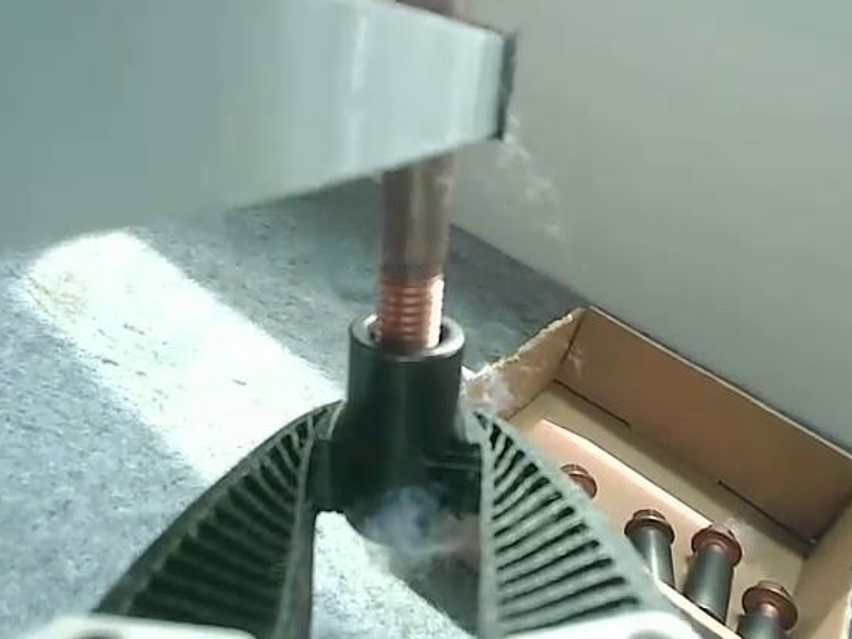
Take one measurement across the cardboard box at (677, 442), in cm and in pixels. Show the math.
Real size ~ 17.7 cm
Endpoints: (559, 320), (849, 620)
Size in the image = sqrt((849 - 559)**2 + (620 - 320)**2) = 417 px
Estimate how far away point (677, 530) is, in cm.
32.0
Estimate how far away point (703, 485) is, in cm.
35.2
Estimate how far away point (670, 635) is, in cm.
7.2
